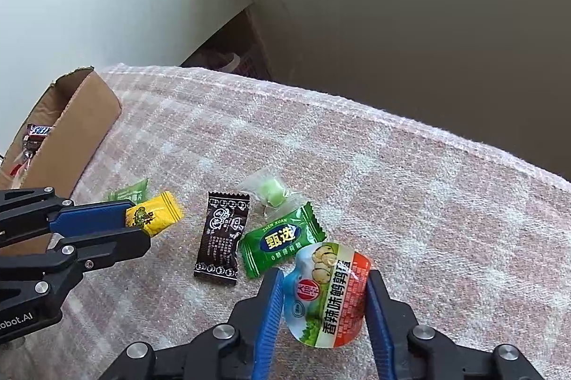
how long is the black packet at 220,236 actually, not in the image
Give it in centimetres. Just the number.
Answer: 5
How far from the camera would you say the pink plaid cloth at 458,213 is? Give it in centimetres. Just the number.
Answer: 15
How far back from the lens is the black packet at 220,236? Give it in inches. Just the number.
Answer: 6
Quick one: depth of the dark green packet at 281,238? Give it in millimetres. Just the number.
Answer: 151
